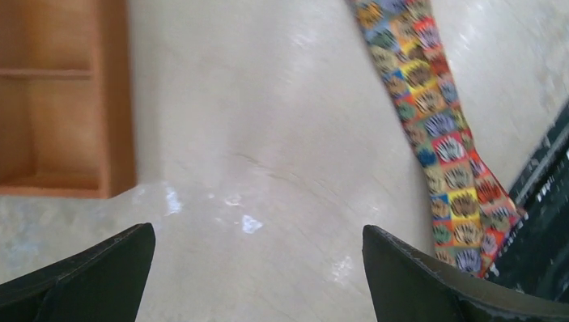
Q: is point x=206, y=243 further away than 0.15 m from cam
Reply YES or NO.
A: YES
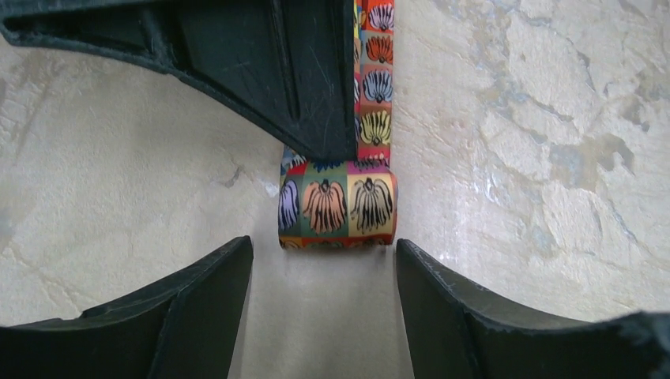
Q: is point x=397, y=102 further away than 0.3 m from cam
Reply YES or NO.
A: NO
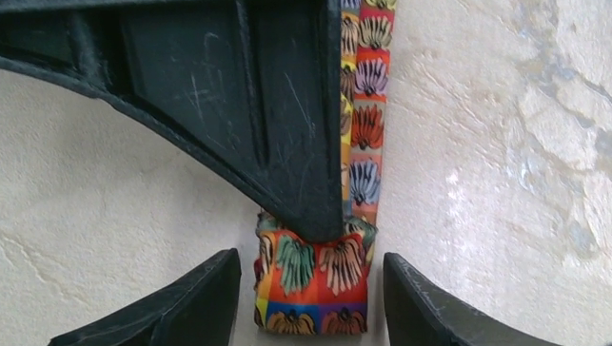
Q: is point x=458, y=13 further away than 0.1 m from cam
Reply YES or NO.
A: YES
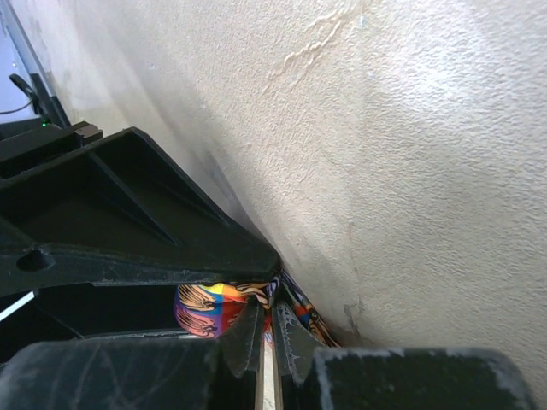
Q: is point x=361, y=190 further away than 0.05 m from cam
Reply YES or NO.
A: YES
